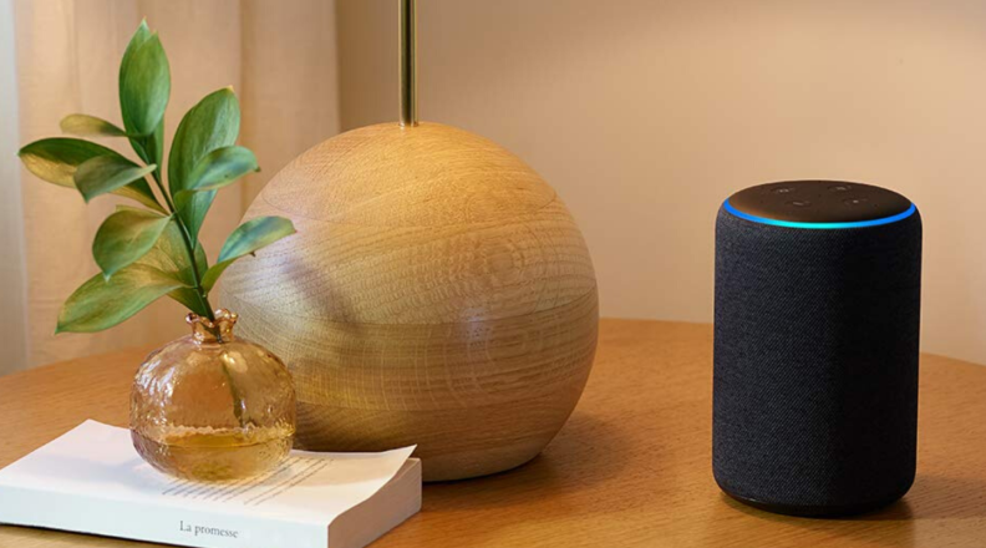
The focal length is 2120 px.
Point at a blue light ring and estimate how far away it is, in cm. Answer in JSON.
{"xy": [819, 226], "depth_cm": 101.2}
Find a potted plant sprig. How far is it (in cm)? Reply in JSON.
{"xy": [168, 257], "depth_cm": 107.1}
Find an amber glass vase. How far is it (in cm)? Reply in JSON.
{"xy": [213, 405], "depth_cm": 104.1}
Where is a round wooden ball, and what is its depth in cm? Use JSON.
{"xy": [423, 299], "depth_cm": 105.4}
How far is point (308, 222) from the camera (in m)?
1.077
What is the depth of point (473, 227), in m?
1.069
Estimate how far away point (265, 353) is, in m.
1.059
